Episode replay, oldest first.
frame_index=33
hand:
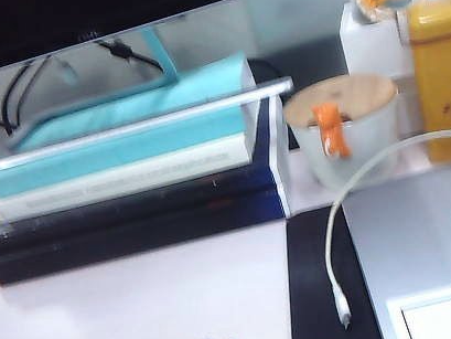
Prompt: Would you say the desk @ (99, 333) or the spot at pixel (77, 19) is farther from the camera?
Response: spot at pixel (77, 19)

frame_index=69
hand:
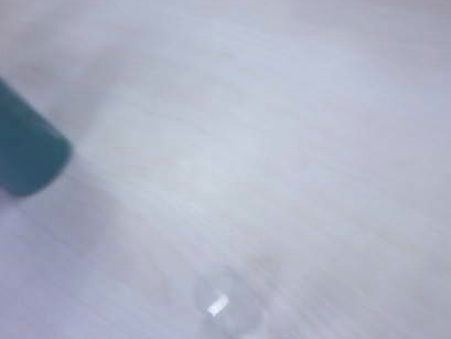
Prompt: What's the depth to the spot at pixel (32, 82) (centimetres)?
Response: 39.1

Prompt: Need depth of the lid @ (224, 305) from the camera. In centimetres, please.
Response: 22.1

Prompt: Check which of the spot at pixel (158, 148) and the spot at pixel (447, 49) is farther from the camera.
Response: spot at pixel (158, 148)

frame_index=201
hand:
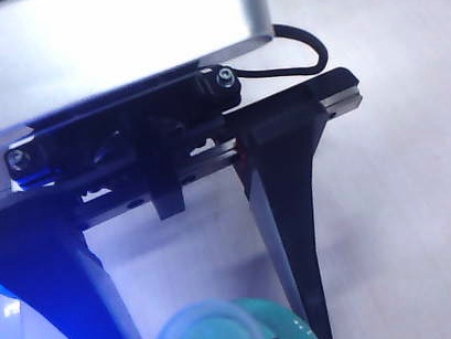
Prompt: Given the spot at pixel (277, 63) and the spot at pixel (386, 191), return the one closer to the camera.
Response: spot at pixel (386, 191)

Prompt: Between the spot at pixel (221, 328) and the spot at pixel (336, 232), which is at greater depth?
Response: spot at pixel (336, 232)

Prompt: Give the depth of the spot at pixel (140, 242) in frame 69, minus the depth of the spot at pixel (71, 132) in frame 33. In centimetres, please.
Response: -29.6

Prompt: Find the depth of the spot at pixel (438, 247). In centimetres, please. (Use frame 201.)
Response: 21.4

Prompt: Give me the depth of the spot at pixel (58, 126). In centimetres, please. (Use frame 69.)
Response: 34.5

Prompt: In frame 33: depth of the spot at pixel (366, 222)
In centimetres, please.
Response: 37.9

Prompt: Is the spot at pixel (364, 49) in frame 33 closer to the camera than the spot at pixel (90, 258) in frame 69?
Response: no

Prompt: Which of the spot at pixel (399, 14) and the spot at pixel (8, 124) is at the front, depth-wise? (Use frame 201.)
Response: spot at pixel (8, 124)

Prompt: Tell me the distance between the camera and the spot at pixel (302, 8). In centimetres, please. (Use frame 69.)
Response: 31.8

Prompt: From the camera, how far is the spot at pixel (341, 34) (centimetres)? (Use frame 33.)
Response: 47.8

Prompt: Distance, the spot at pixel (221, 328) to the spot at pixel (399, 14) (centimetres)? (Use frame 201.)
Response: 24.1

